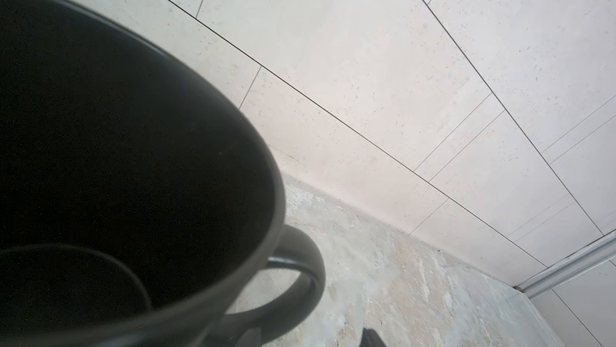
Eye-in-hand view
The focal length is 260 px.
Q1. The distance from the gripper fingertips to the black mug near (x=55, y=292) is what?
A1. The gap between the jaw tips and the black mug near (x=55, y=292) is about 9.9 cm.

